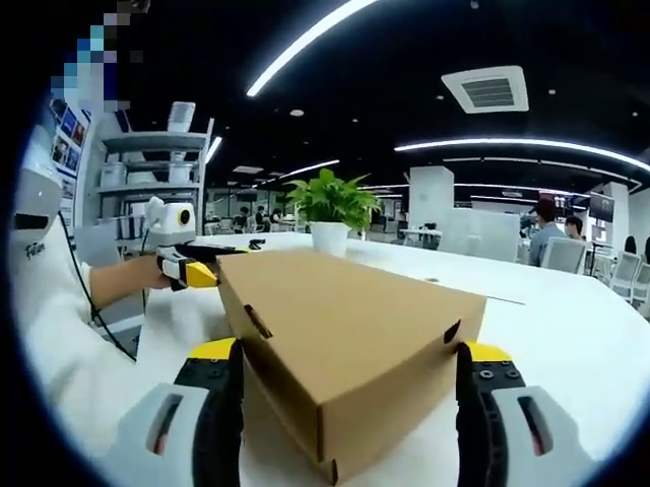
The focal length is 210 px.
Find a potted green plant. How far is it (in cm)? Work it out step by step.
Position in the image: (332, 203)
Edges: (308, 222), (367, 191)
Span in pixels = √((367 - 308)² + (222 - 191)²) = 67 px
Physical span ≈ 26.1 cm
Depth = focal length · physical span / span in pixels = 210 · 26.1 / 67 = 81.8 cm
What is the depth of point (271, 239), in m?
1.274
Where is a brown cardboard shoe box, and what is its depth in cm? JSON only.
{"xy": [350, 342], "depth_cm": 8.9}
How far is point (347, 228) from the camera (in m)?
0.853
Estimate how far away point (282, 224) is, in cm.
516.3
